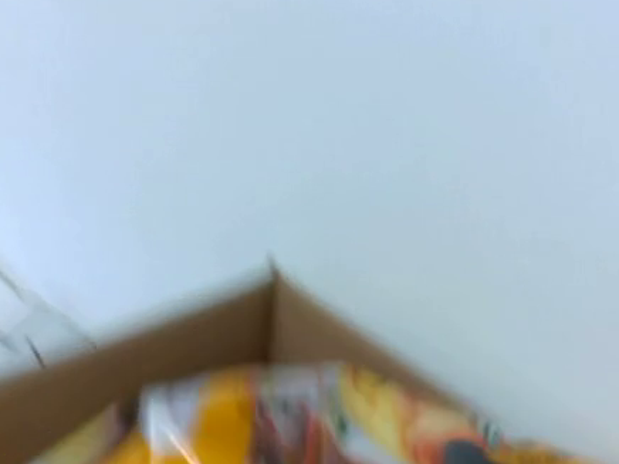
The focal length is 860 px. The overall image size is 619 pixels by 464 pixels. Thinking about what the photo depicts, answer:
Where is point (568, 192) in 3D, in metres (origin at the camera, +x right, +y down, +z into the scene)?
(0.081, -0.012, 0.273)

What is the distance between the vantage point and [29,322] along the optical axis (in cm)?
55.2

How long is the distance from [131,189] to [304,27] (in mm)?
177

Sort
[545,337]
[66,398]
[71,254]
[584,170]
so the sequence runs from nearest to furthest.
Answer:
[584,170], [545,337], [66,398], [71,254]

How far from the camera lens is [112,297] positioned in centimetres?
52.6

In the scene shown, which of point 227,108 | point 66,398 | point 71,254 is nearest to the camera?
point 66,398

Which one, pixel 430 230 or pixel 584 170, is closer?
pixel 584 170

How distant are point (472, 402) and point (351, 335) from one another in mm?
56

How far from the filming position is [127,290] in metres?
0.512

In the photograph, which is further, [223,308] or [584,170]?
[223,308]

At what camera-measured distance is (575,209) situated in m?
0.273

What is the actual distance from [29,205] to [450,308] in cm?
33.7

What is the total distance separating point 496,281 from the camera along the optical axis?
1.009ft

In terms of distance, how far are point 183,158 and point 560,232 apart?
0.682 ft

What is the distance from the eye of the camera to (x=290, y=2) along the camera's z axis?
334 mm

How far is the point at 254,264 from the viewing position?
16.28 inches

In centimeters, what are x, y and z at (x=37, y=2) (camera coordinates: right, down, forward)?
(-14.6, -12.4, 47.1)

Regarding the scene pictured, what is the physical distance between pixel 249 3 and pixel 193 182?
0.351 feet

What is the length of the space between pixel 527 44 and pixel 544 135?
28 millimetres

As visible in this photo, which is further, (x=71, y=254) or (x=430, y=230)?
(x=71, y=254)

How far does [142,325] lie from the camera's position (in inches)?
14.18

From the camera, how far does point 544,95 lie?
268 mm

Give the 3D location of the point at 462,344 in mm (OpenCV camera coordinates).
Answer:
(58, 43, 328)
